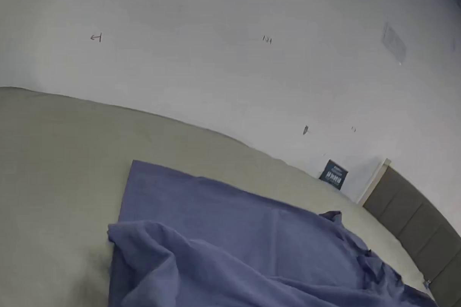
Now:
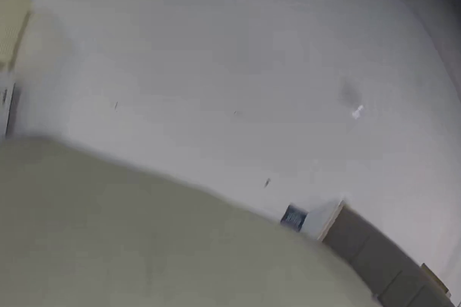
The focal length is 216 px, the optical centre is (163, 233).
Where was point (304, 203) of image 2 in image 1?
[344, 159]
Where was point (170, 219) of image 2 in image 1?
[190, 178]
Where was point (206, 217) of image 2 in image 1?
[241, 175]
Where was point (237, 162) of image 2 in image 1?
[267, 102]
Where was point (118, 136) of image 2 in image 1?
[106, 75]
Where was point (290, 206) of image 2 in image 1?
[330, 162]
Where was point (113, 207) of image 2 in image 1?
[86, 165]
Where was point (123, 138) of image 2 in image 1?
[113, 76]
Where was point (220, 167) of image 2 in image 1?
[246, 108]
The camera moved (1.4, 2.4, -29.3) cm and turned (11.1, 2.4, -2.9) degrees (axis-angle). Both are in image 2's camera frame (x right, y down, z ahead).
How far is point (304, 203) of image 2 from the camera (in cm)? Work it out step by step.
Same point in image 1: (344, 159)
Lens distortion: too large to triangulate
Estimated depth ≈ 123.6 cm
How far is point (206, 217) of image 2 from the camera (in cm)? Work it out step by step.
Same point in image 1: (241, 175)
Lens distortion: too large to triangulate
Estimated depth ≈ 83.9 cm
